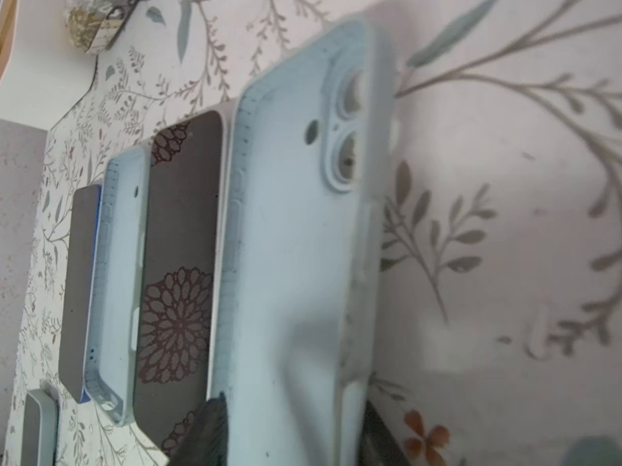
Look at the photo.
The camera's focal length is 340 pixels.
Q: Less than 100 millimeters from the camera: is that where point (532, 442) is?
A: yes
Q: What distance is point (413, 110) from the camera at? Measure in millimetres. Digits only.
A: 97
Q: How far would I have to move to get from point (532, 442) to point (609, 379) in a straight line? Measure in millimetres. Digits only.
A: 19
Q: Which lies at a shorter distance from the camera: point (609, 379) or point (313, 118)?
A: point (609, 379)
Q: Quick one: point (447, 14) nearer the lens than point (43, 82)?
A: yes
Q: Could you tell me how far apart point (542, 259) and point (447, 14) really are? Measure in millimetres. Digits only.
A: 64
